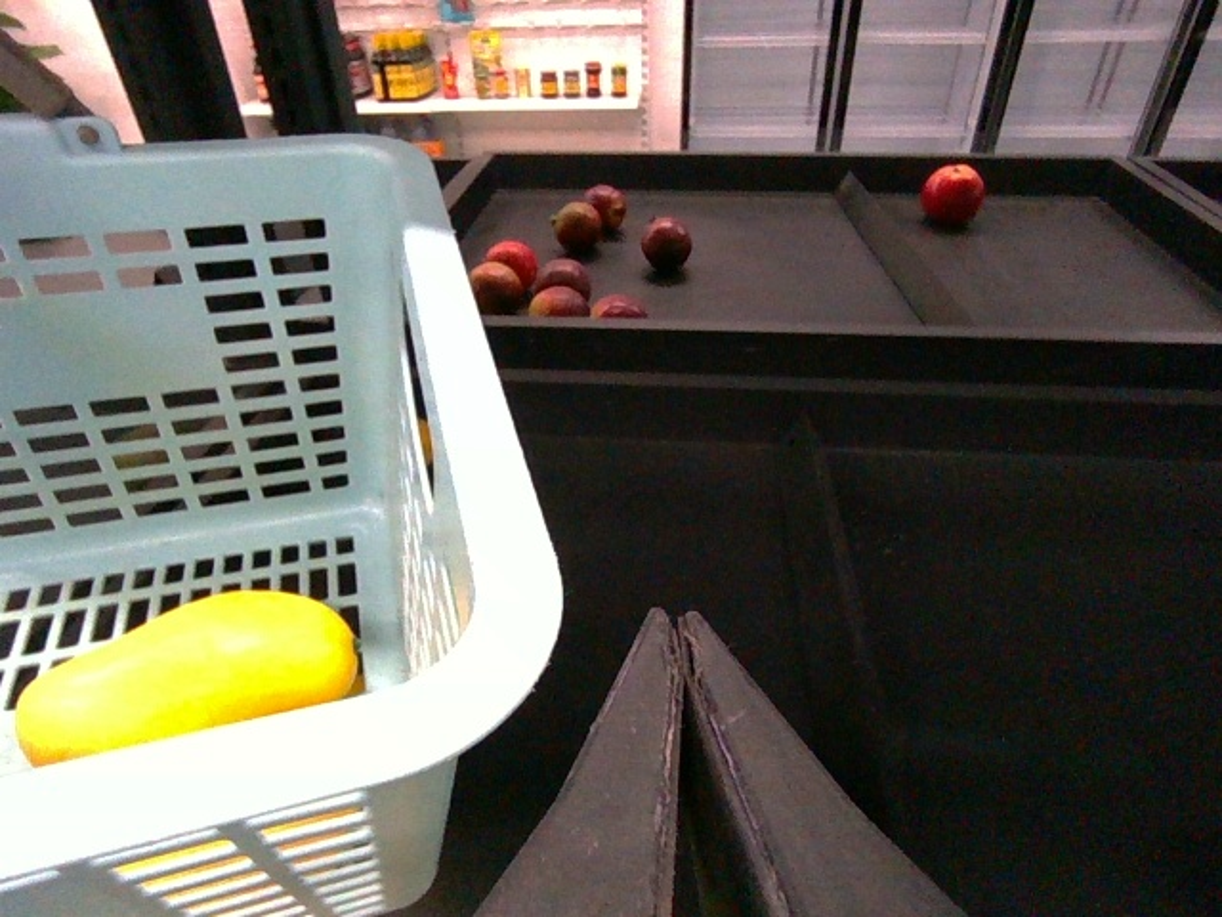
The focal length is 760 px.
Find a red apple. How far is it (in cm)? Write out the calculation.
Location: (953, 190)
Endpoints: (953, 165), (953, 228)
Apparent size = 228 − 165 = 63 px
Real size ≈ 10.1 cm
Depth = focal length × real size / apparent size = 760 × 10.1 / 63 = 121.8 cm
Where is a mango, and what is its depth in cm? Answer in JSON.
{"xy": [189, 675], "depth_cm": 28.0}
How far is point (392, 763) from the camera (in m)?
0.12
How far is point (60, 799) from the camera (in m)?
0.12
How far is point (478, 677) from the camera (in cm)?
13.6
